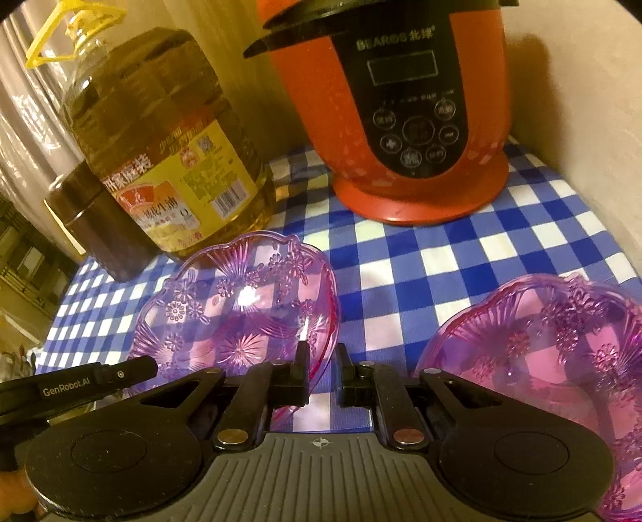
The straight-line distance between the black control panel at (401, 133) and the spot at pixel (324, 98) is 0.063 metres.
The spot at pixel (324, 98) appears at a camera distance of 0.195 metres.
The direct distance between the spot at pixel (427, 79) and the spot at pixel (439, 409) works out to 0.185 metres.
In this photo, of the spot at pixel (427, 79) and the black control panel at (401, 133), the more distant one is the black control panel at (401, 133).
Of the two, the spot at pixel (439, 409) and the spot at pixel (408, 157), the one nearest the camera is the spot at pixel (439, 409).
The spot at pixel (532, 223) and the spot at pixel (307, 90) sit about 0.226 metres from each other.
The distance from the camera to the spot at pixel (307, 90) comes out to 0.202 metres.
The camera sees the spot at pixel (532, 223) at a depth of 0.221 metres.
